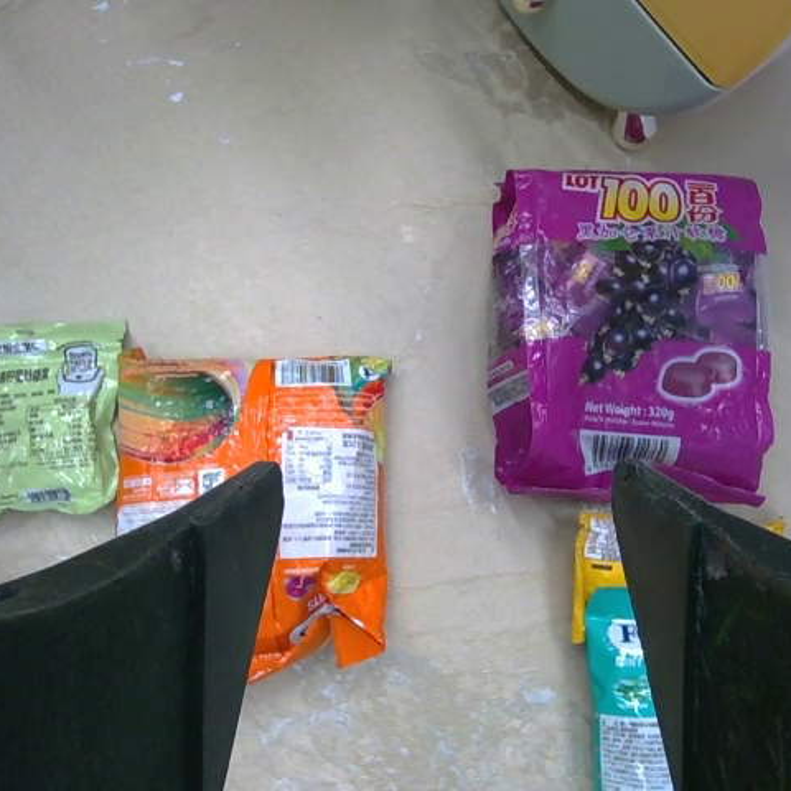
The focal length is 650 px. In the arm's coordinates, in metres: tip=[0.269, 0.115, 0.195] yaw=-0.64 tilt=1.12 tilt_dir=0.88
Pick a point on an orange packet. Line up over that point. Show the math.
Orange packet: pixel (196, 419)
Where the gripper would land: (408, 517)
Error right in the picture ≈ -0.100 m
Error up in the picture ≈ 0.042 m
Picture right, in the arm's axes = (cos(yaw), sin(yaw)) = (cos(-0.64), sin(-0.64)) = (0.802, -0.597)
Picture up, in the arm's axes = (-sin(yaw), cos(yaw)) = (0.597, 0.802)
Move = error right × picture right + error up × picture up = -0.100 × (0.802, -0.597) + 0.042 × (0.597, 0.802) = (-0.055, 0.093) m
Target = tip + move = (0.269, 0.115) + (-0.055, 0.093) = (0.214, 0.208) m
Length of the move = √((-0.055)² + 0.093²) = 0.108 m
Lined up before moving (within 0.02 m)? 0.108 ≥ 0.02, so no
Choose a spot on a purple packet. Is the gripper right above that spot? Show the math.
Purple packet: pixel (628, 338)
Where the gripper would land: (408, 517)
Error right in the picture ≈ 0.099 m
Error up in the picture ≈ 0.079 m
Picture right, in the arm's axes = (cos(yaw), sin(yaw)) = (cos(-0.64), sin(-0.64)) = (0.802, -0.597)
Picture up, in the arm's axes = (-sin(yaw), cos(yaw)) = (0.597, 0.802)
Move = error right × picture right + error up × picture up = 0.099 × (0.802, -0.597) + 0.079 × (0.597, 0.802) = (0.127, 0.004) m
Target = tip + move = (0.269, 0.115) + (0.127, 0.004) = (0.396, 0.119) m
Length of the move = √(0.127² + 0.004²) = 0.127 m
Lined up (within 0.02 m)? 0.127 ≥ 0.02, so no
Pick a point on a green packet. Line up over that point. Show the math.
Green packet: pixel (20, 396)
Where the gripper would land: (408, 517)
Error right in the picture ≈ -0.187 m
Error up in the picture ≈ 0.054 m
Picture right, in the arm's axes = (cos(yaw), sin(yaw)) = (cos(-0.64), sin(-0.64)) = (0.802, -0.597)
Picture up, in the arm's axes = (-sin(yaw), cos(yaw)) = (0.597, 0.802)
Move = error right × picture right + error up × picture up = -0.187 × (0.802, -0.597) + 0.054 × (0.597, 0.802) = (-0.118, 0.155) m
Target = tip + move = (0.269, 0.115) + (-0.118, 0.155) = (0.151, 0.270) m
Length of the move = √((-0.118)² + 0.155²) = 0.195 m
Lined up before moving (within 0.02 m)? 0.195 ≥ 0.02, so no
